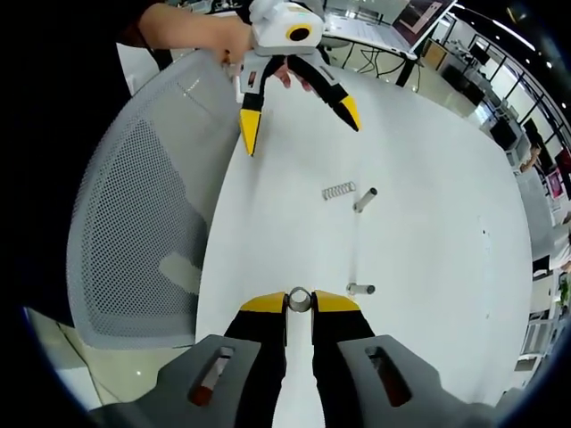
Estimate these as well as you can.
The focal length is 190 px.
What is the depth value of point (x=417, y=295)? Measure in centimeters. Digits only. 22.9
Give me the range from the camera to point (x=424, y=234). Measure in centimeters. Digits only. 26.8
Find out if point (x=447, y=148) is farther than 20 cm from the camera Yep
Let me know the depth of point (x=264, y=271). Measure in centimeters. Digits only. 23.4
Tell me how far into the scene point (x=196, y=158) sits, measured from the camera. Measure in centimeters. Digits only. 25.6
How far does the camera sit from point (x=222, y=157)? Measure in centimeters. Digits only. 30.4
